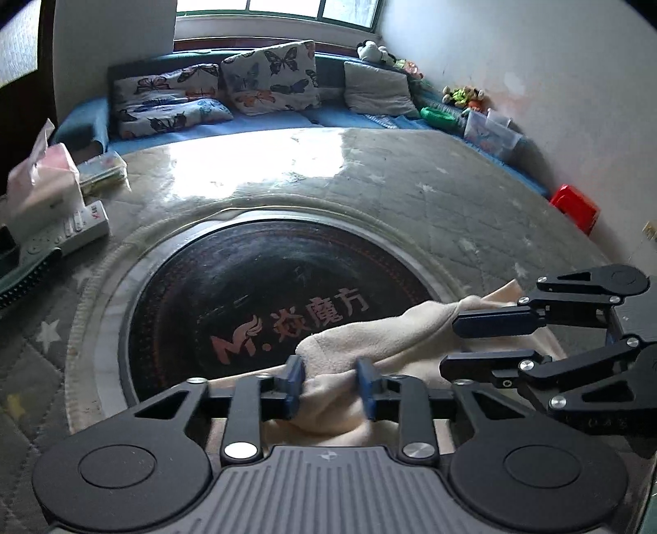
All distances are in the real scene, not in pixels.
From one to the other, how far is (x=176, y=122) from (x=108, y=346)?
4.697 feet

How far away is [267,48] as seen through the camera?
1373mm

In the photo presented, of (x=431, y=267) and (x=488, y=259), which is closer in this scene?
(x=431, y=267)

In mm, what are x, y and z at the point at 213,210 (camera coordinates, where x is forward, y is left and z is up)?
(265, 109, 73)

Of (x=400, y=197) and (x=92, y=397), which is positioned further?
(x=400, y=197)

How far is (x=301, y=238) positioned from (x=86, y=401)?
210 mm

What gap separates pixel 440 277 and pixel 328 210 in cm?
12.6

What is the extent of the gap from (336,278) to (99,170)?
305 mm

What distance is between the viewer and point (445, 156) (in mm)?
508

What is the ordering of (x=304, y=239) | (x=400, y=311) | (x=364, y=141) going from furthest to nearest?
(x=364, y=141)
(x=304, y=239)
(x=400, y=311)

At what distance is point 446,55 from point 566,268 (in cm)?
260.6

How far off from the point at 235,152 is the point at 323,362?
1.049 feet

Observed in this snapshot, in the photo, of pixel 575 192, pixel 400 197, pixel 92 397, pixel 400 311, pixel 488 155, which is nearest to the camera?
pixel 92 397

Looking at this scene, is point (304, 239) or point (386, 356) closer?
point (386, 356)

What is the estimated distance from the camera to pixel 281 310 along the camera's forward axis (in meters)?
0.206

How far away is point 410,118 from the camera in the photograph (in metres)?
1.922

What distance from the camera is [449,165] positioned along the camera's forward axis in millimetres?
478

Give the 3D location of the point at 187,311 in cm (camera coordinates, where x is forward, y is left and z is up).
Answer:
(18.9, 9.6, -1.5)

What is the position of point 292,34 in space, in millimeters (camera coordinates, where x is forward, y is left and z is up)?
(1928, 325, 2185)

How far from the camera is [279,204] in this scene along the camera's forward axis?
290 millimetres

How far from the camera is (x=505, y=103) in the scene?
5.565 feet

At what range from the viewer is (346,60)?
1.750 m

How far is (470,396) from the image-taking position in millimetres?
82
